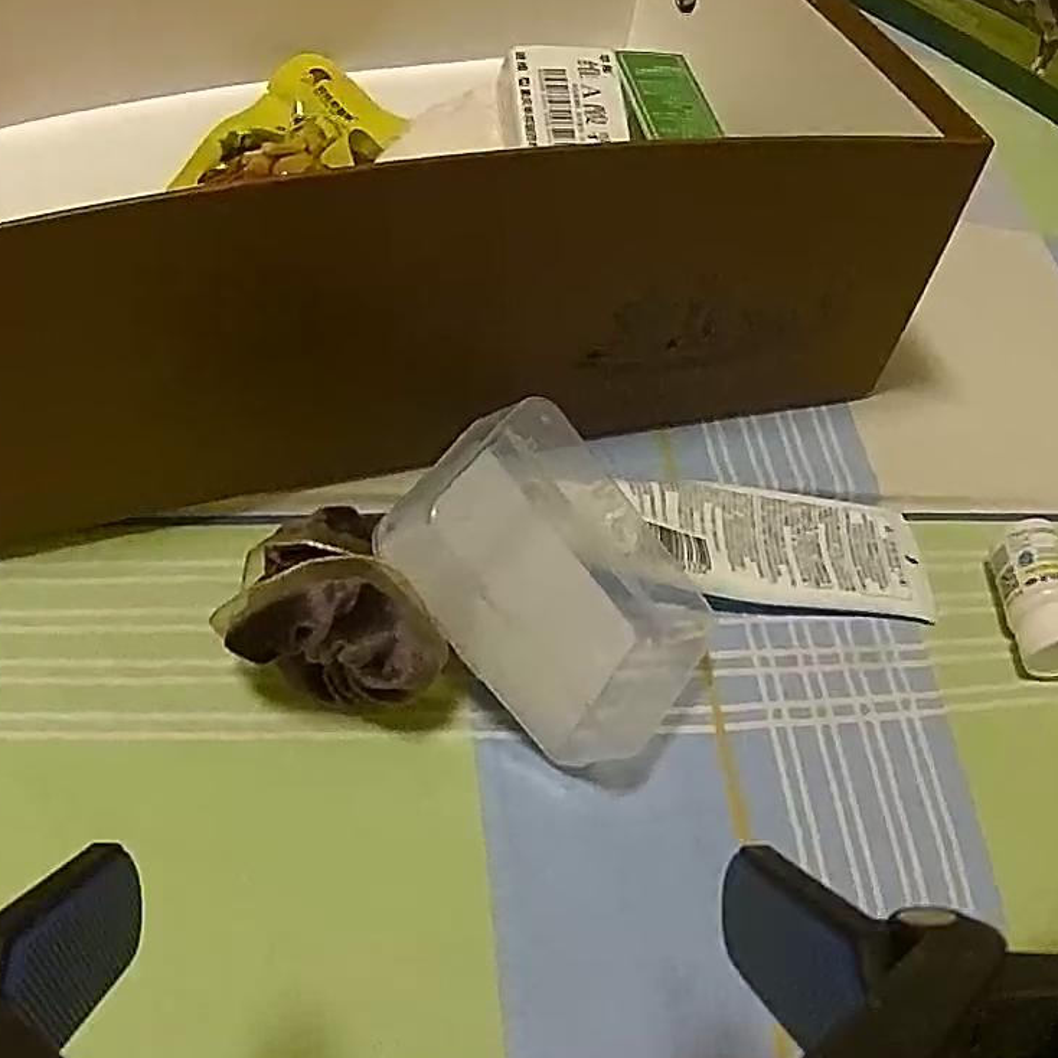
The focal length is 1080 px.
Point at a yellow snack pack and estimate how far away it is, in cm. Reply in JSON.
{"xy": [290, 124], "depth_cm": 41.9}
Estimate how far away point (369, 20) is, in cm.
43.7
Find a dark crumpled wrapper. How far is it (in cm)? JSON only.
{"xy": [342, 632], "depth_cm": 25.8}
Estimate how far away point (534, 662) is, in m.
0.28
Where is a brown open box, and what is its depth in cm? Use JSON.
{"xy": [376, 335], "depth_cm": 28.0}
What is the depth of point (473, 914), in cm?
26.3
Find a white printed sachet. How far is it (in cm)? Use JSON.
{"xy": [794, 538], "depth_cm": 32.7}
